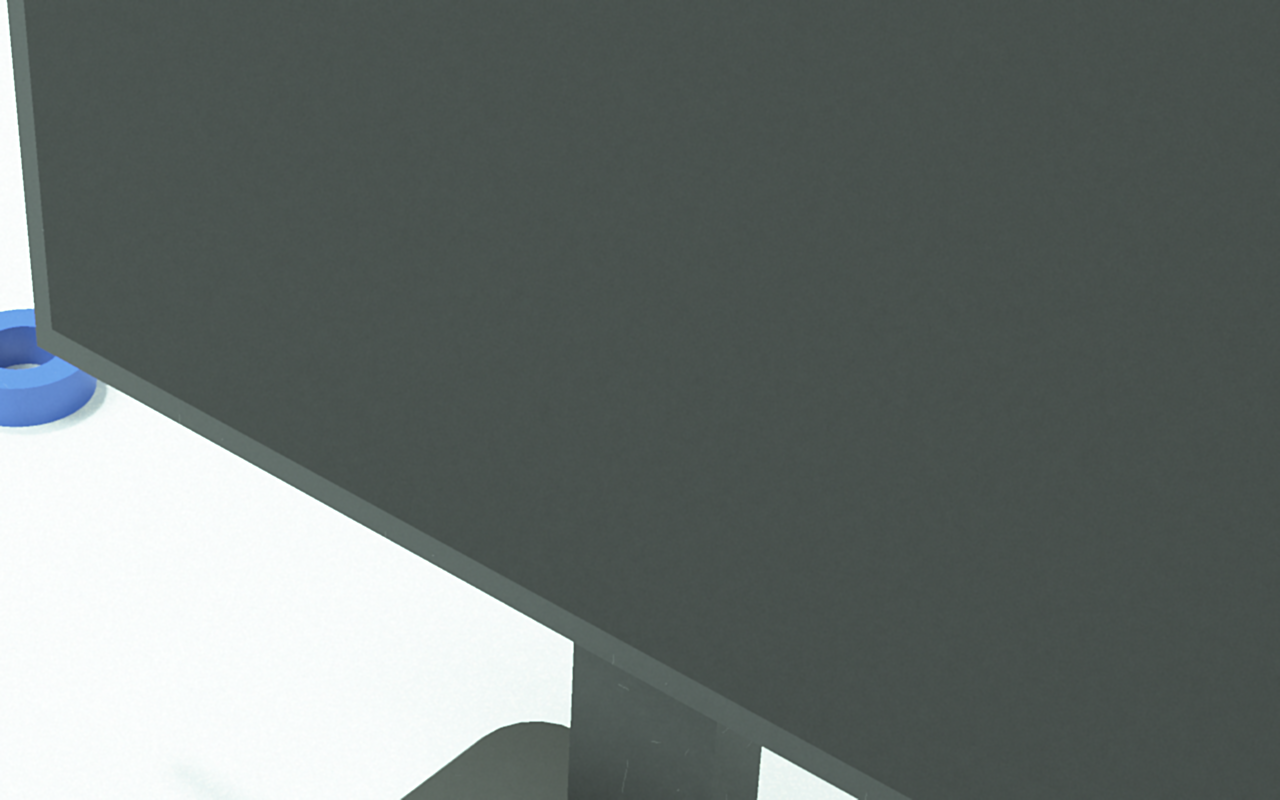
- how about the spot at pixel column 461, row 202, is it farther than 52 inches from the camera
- no
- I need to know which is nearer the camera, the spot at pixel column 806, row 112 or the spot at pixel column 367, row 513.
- the spot at pixel column 806, row 112
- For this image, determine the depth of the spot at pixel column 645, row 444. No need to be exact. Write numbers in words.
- thirty-two inches
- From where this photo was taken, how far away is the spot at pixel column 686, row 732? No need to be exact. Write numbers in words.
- thirty-five inches
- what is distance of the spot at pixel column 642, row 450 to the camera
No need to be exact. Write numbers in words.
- thirty-two inches
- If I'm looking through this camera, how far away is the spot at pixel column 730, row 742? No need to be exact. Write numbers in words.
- thirty-five inches
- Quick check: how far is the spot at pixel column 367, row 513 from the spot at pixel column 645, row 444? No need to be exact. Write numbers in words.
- five inches
